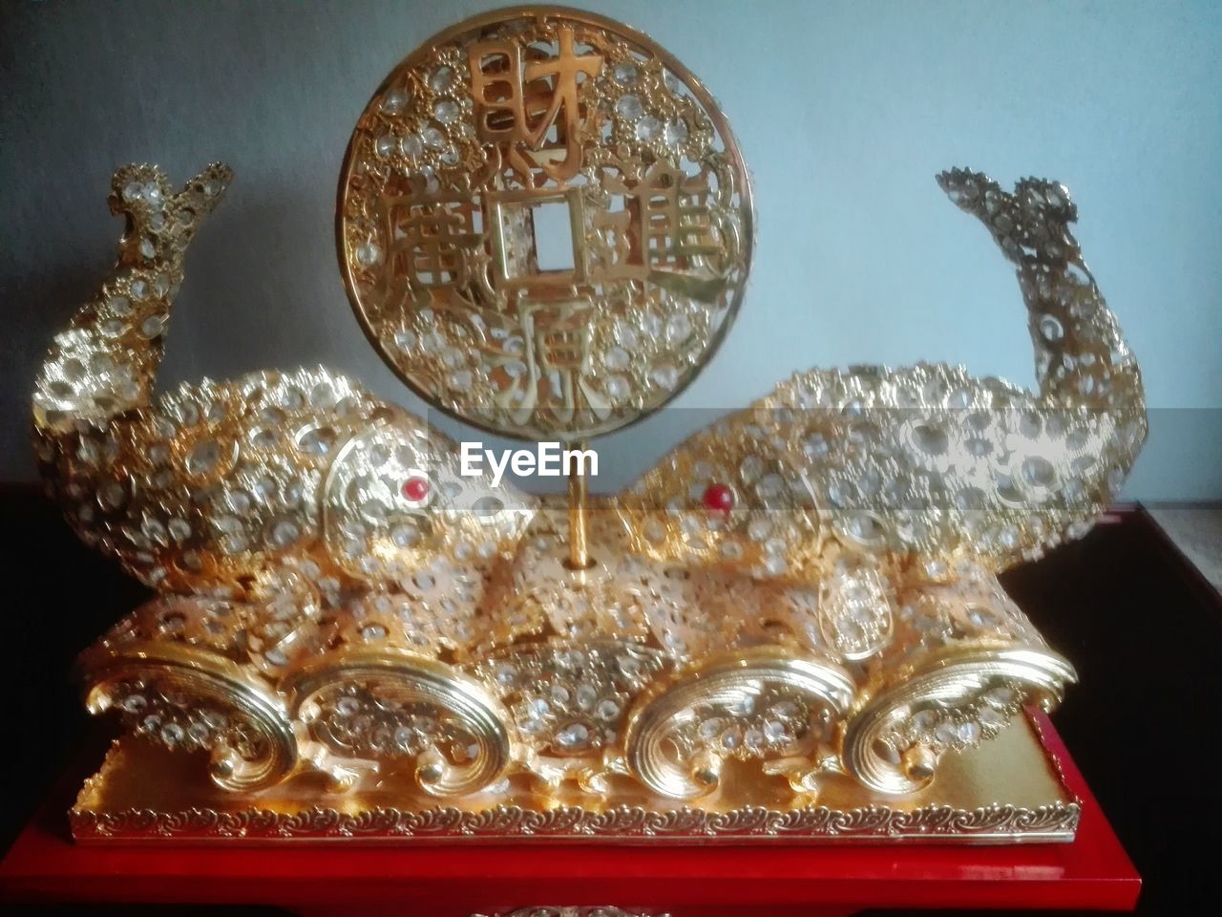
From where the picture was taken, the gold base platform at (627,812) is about 13 inches away.
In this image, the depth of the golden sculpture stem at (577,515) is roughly 13 inches.
